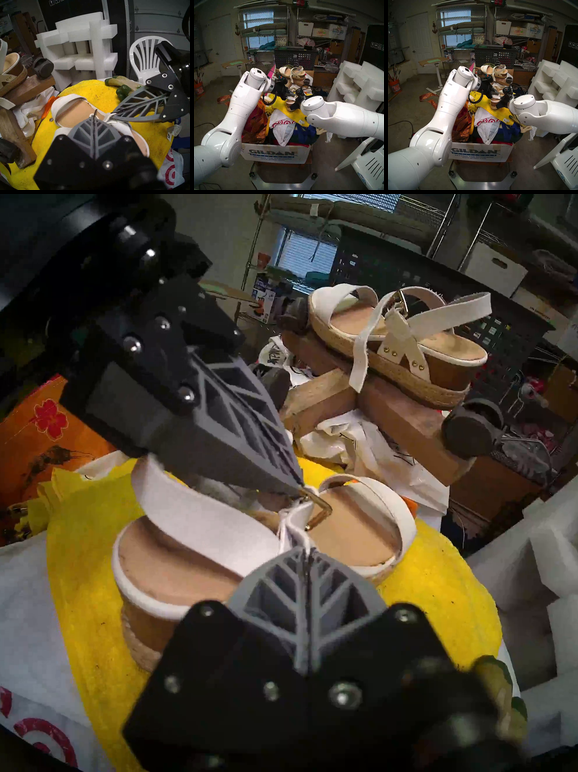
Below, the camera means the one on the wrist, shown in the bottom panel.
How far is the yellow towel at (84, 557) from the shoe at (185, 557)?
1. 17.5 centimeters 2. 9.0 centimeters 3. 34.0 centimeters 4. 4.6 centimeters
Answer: 2
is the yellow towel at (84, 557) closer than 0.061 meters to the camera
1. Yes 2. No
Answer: 2
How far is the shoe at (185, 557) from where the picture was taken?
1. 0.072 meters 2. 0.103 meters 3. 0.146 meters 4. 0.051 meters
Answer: 2
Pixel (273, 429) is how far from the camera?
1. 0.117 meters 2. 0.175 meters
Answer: 1
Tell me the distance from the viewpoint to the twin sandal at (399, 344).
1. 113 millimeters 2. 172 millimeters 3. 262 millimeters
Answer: 3
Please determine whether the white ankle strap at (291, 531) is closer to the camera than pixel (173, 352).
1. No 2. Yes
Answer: 1
